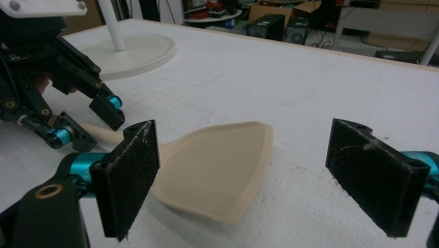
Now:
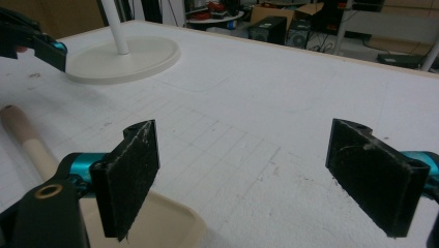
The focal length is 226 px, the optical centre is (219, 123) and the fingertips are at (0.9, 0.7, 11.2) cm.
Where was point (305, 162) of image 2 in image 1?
[298, 152]
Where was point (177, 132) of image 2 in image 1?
[172, 125]
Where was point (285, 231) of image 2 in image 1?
[276, 217]
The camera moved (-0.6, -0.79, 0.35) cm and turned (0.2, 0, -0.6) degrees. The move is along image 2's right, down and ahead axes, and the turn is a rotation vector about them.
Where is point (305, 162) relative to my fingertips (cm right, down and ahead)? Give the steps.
In image 1: (298, 152)
Lens distortion: small
Without the rotation = (298, 152) rotated by (-0.2, 0, 0.6) degrees = (298, 154)
Parallax in y = 154 - 162 = -8 px, too small to triangulate
Estimated depth ~ 20.8 cm
Right of the camera = (x - centre x) * depth / focal length = (305 - 219) * 20.8 / 226 = 7.9 cm
Down from the camera = (y - centre y) * depth / focal length = (162 - 123) * 20.8 / 226 = 3.6 cm
Offset = (right, down, depth) - fingertips = (7.9, 3.6, 20.8) - (0.9, 0.7, 11.2) = (7.0, 2.9, 9.6) cm
Between the fingers? no
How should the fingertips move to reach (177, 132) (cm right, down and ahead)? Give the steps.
In image 1: (172, 125)
Lens distortion: small
Without the rotation = (172, 125) rotated by (-0.2, 0, 0.6) degrees = (172, 125)
Parallax in y = 125 - 132 = -7 px, too small to triangulate
Estimated depth ~ 24.9 cm
Right of the camera = (x - centre x) * depth / focal length = (177 - 219) * 24.9 / 226 = -4.6 cm
Down from the camera = (y - centre y) * depth / focal length = (132 - 123) * 24.9 / 226 = 1.0 cm
Offset = (right, down, depth) - fingertips = (-4.6, 1.0, 24.9) - (0.9, 0.7, 11.2) = (-5.5, 0.3, 13.7) cm
Between the fingers? no
